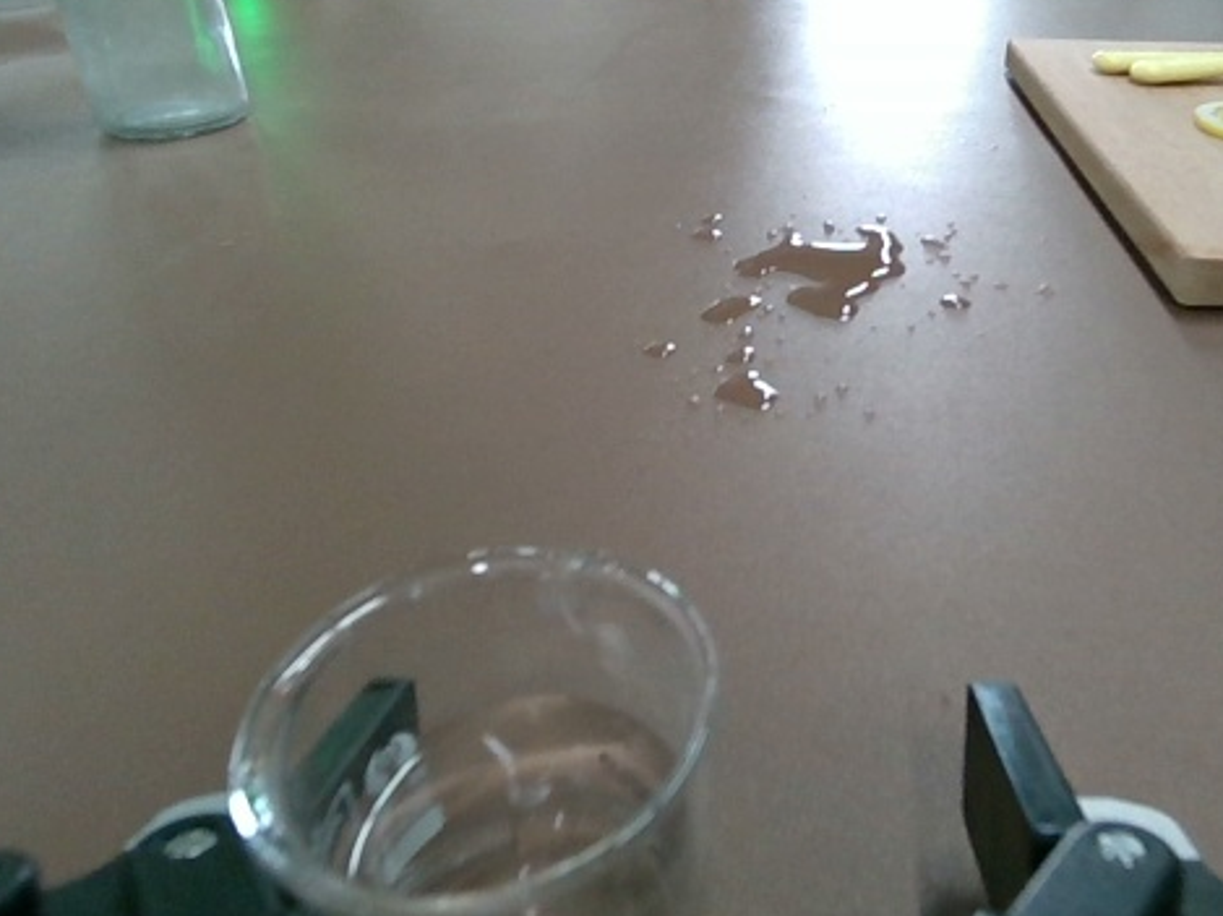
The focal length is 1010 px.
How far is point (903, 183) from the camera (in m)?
0.42
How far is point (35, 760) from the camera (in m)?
0.17
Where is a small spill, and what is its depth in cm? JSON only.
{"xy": [744, 390], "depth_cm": 27.6}
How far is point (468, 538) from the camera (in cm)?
22.1
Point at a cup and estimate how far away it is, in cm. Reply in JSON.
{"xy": [473, 778], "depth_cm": 16.7}
